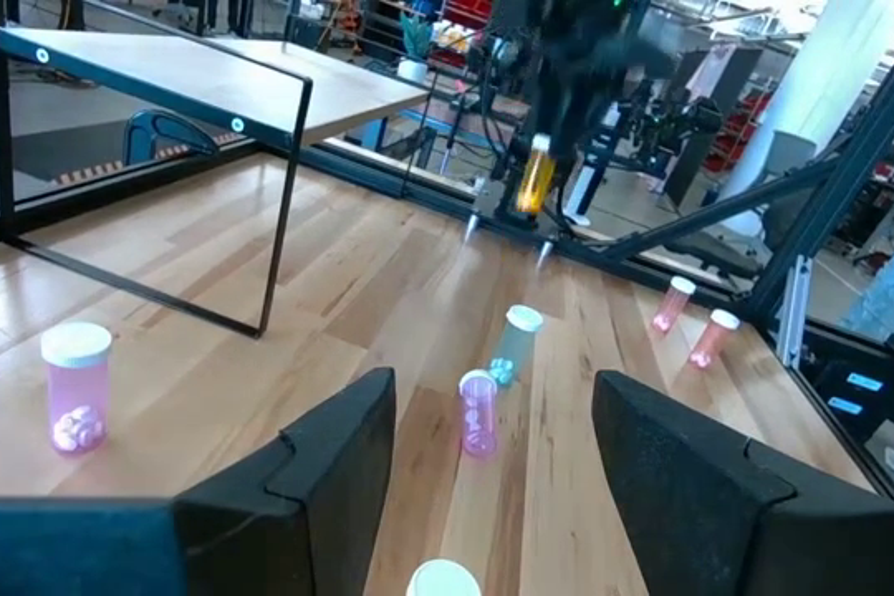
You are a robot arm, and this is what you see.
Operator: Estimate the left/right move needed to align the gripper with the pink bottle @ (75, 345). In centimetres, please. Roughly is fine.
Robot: With respect to the gripper tips, the lateral displacement of the pink bottle @ (75, 345) is 18 cm left.
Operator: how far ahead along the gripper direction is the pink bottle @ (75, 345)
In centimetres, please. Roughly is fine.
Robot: The along-axis distance from the fingertips to the pink bottle @ (75, 345) works out to 12 cm.
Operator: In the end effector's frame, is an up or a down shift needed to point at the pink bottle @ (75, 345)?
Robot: To aim directly at the pink bottle @ (75, 345), the end effector must shift, in its own frame, down.
